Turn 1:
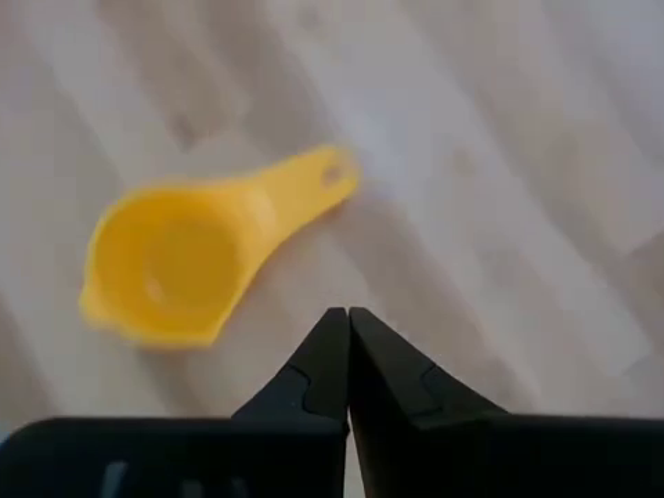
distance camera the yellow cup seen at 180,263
239 millimetres.
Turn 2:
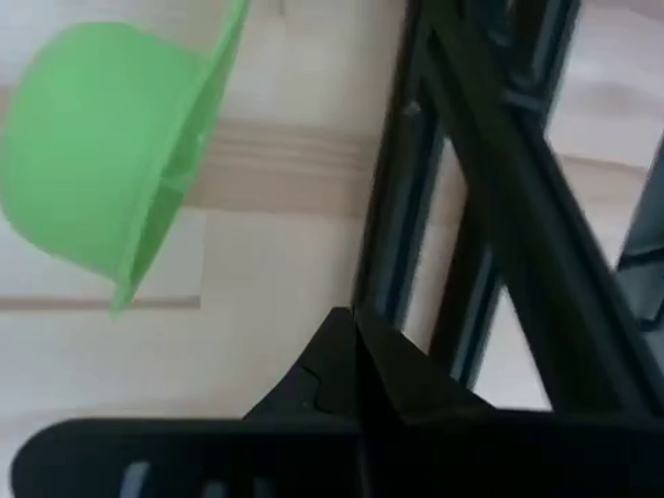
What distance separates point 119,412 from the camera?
192 millimetres.
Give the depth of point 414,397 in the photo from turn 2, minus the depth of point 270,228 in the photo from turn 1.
-144 millimetres.
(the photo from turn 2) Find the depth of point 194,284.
189 millimetres.
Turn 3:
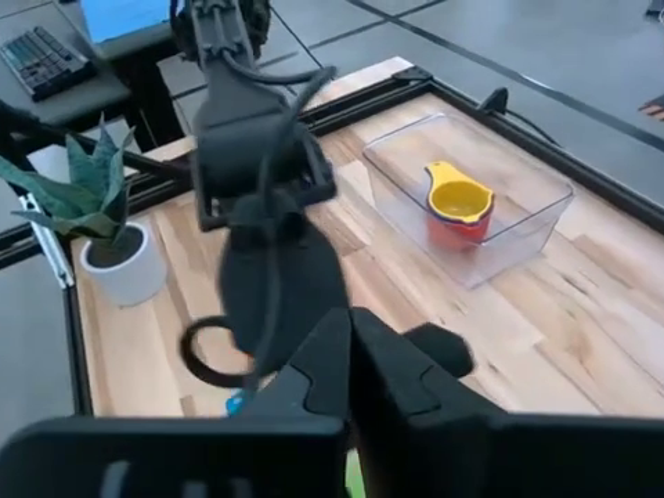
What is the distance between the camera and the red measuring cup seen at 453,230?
580 millimetres.
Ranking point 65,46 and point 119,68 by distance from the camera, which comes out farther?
Point 65,46.
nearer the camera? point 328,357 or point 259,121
Point 328,357.
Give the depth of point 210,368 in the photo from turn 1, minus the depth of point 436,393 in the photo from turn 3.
179 millimetres.
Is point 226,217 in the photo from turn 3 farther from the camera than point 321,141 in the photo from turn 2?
Yes.
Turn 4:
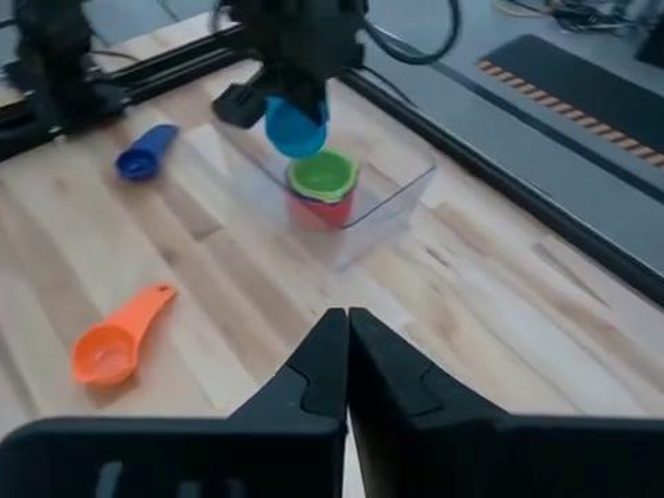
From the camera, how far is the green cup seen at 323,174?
528 millimetres.
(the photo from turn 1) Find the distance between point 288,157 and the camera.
252 millimetres.
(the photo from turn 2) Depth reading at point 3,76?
136 millimetres.
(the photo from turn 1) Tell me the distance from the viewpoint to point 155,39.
251 millimetres.
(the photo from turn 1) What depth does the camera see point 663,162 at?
261 millimetres.
